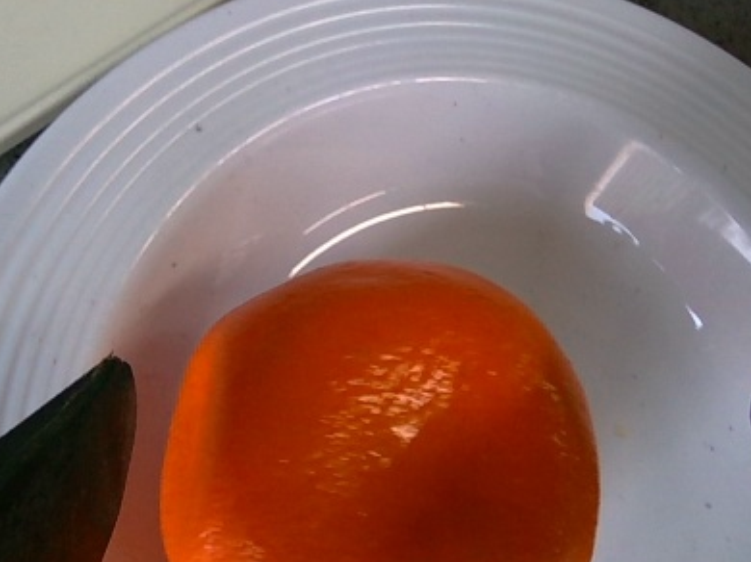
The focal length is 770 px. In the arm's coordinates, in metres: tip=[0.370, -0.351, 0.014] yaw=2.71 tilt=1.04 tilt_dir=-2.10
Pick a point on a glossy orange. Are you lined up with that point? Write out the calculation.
Glossy orange: at (380, 474)
Spot straight below the gripper: (422, 401)
Offset right in the picture ≈ -0.005 m
Offset up in the picture ≈ -0.010 m
Picture right, in the arm's axes = (cos(yaw), sin(yaw)) = (cos(2.71), sin(2.71)) = (-0.908, 0.418)
Picture up, in the arm's axes = (-sin(yaw), cos(yaw)) = (-0.418, -0.908)
Move = offset right × picture right + offset up × picture up = -0.005 × (-0.908, 0.418) + (-0.010) × (-0.418, -0.908) = (0.009, 0.007) m
Target = tip + move = (0.370, -0.351) + (0.009, 0.007) = (0.379, -0.344) m
Length of the move = √(0.009² + 0.007²) = 0.011 m
Lined up (within 0.02 m)? 0.011 < 0.02, so yes
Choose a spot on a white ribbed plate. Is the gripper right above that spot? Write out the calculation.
White ribbed plate: at (389, 41)
Spot straight below the gripper: (422, 401)
Offset right in the picture ≈ 0.001 m
Offset up in the picture ≈ 0.087 m
Picture right, in the arm's axes = (cos(yaw), sin(yaw)) = (cos(2.71), sin(2.71)) = (-0.908, 0.418)
Picture up, in the arm's axes = (-sin(yaw), cos(yaw)) = (-0.418, -0.908)
Move = offset right × picture right + offset up × picture up = 0.001 × (-0.908, 0.418) + 0.087 × (-0.418, -0.908) = (-0.037, -0.079) m
Target = tip + move = (0.370, -0.351) + (-0.037, -0.079) = (0.333, -0.430) m
Length of the move = √((-0.037)² + (-0.079)²) = 0.087 m
Lined up (within 0.02 m)? 0.087 ≥ 0.02, so no
